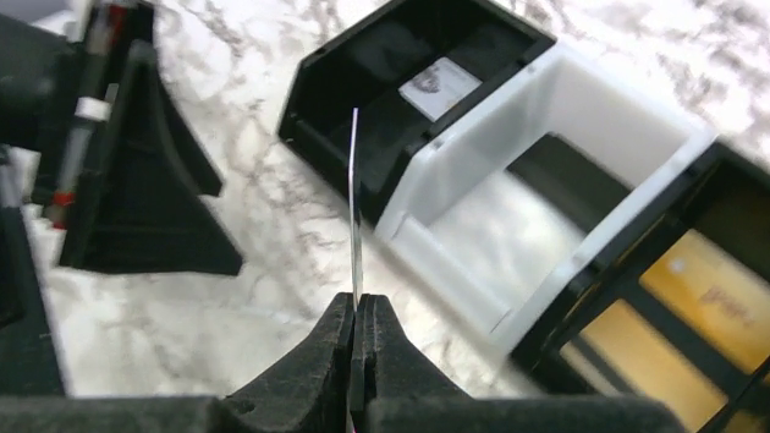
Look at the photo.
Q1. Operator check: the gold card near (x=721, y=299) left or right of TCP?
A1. right

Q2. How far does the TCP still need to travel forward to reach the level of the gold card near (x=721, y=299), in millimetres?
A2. 105

